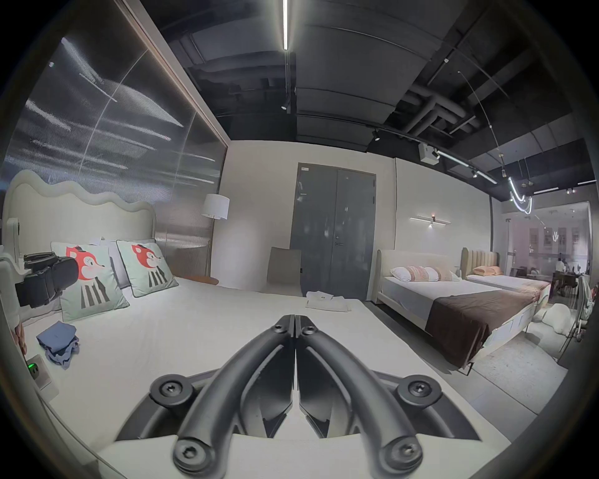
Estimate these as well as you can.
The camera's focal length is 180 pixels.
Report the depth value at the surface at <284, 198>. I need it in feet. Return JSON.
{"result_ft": 9.6}
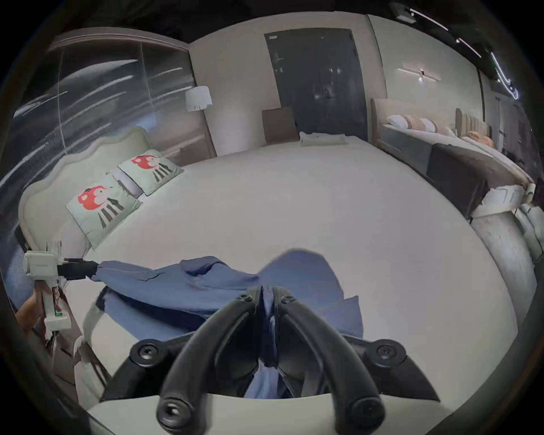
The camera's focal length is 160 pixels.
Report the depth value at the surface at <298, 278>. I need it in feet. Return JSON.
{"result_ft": 0.7}
